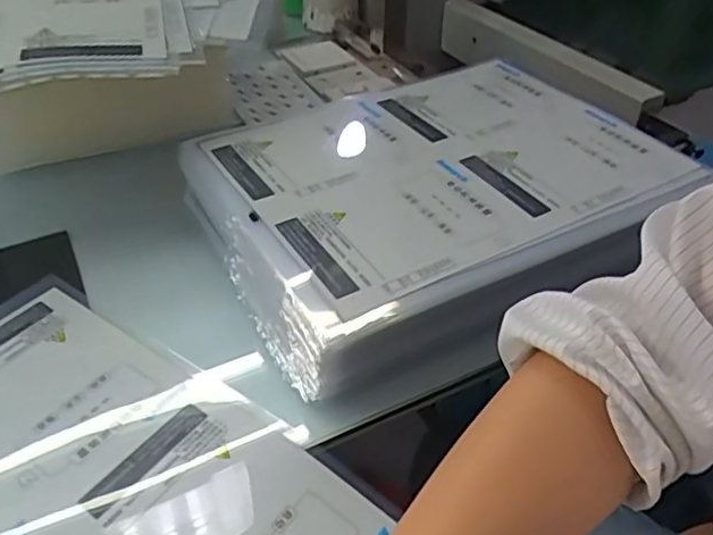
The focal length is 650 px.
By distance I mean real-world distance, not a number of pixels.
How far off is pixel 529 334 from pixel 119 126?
51.3 centimetres

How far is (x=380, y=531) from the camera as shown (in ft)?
1.343

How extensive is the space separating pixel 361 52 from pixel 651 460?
33.29 inches

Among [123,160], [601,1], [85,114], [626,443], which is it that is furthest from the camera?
[601,1]

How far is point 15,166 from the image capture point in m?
0.679

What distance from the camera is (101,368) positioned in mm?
518

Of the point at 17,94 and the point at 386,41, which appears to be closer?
the point at 17,94

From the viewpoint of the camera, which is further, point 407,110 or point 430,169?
point 407,110

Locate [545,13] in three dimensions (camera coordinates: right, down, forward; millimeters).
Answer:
(387, -521, 1348)

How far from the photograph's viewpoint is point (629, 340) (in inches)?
11.61

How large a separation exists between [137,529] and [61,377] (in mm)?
161

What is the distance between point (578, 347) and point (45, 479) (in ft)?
1.153

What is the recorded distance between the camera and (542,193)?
1.802 ft

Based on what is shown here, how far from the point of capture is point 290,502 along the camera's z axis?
1.358ft

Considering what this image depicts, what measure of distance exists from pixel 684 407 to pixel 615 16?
1317 mm

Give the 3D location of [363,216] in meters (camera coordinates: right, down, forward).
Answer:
(0.006, -0.041, 0.528)

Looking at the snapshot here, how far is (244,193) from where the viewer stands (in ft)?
1.767

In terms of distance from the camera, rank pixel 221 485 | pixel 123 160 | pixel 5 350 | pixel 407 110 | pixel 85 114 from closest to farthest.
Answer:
pixel 221 485 → pixel 5 350 → pixel 85 114 → pixel 407 110 → pixel 123 160

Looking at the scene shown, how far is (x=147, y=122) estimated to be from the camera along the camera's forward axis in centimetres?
68.1

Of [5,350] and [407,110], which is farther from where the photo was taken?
[407,110]

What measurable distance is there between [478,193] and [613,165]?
140mm

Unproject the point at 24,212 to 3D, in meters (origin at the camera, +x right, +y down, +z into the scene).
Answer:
(-0.386, -0.063, 0.745)

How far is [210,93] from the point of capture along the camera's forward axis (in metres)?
0.727
